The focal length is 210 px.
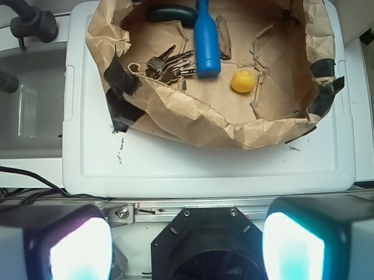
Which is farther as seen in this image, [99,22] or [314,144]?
[314,144]

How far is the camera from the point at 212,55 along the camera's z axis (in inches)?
10.82

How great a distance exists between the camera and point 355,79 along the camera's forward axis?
293 mm

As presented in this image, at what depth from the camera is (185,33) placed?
0.991ft

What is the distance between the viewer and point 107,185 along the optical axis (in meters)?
0.28

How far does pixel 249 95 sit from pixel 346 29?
6.99 inches

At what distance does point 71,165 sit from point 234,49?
0.940ft

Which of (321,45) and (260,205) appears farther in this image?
(260,205)

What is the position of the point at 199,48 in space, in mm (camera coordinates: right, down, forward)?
(17, -123, 278)

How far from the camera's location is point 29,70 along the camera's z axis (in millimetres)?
309

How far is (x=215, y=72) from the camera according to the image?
0.921 feet

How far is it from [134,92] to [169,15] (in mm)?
163

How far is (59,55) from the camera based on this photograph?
0.31 metres

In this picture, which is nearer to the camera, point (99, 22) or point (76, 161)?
point (99, 22)

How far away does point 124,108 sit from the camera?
242mm

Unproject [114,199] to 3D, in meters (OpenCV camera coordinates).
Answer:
(-0.099, 0.082, 0.281)

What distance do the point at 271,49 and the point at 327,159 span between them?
0.17m
